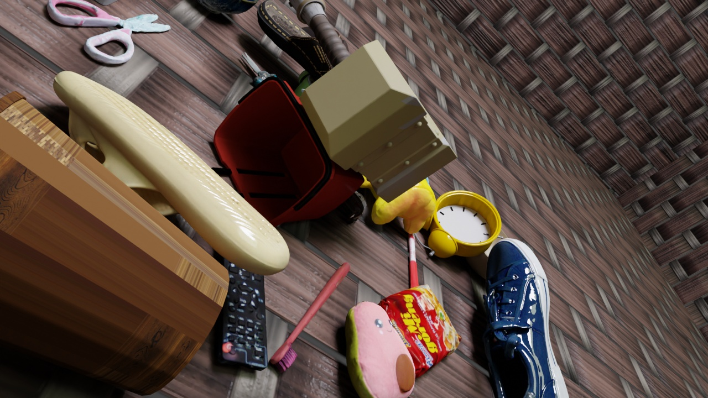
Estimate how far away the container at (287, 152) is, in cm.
55.3
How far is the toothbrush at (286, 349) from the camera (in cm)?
53.3
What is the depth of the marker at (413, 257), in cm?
75.5
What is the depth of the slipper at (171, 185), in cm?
43.2
